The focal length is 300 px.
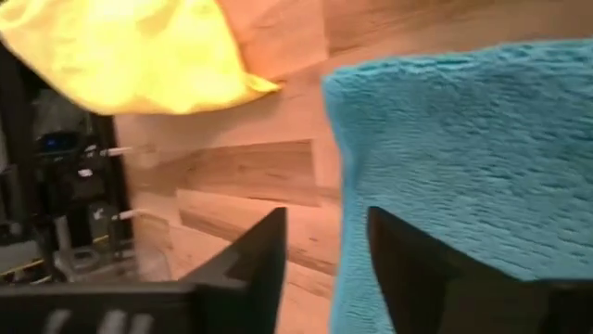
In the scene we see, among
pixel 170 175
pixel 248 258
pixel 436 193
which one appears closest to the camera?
pixel 248 258

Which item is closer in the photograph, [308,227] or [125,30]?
[308,227]

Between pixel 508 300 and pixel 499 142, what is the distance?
0.300 ft

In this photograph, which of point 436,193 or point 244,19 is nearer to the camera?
point 436,193

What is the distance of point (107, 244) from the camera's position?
1.603 feet

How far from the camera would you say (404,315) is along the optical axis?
0.253 feet

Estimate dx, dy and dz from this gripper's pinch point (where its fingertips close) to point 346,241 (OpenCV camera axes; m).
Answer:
(0.016, 0.025, 0.068)

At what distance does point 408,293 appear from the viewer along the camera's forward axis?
0.075 metres

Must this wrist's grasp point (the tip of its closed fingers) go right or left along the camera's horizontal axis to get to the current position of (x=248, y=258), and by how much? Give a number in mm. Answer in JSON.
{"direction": "left", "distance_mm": 22}

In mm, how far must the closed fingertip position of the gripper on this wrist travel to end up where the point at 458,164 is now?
63

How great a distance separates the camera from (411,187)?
144 mm

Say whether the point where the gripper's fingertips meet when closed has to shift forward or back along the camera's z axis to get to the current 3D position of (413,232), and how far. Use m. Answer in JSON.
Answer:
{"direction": "back", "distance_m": 0.026}

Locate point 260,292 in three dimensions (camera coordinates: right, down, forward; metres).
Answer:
(-0.009, 0.027, 0.066)

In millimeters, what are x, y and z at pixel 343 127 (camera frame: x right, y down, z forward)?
(22, -22, 161)

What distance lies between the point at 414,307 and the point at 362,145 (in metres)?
0.099

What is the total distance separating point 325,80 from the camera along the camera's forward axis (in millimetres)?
159

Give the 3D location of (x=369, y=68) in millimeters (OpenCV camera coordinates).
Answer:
(32, -47, 141)

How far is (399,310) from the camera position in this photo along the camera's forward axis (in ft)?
0.261

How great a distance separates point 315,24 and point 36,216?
1.607ft

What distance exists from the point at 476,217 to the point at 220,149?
20.3cm

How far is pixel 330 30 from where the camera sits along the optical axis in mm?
164

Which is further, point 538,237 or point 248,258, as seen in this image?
point 538,237

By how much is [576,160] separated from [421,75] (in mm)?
63

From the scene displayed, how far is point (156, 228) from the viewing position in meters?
0.414

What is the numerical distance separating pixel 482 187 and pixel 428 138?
3.0 centimetres

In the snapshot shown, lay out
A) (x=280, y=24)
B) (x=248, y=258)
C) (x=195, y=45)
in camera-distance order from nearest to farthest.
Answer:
(x=248, y=258), (x=280, y=24), (x=195, y=45)

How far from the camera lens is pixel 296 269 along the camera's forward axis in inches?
8.40
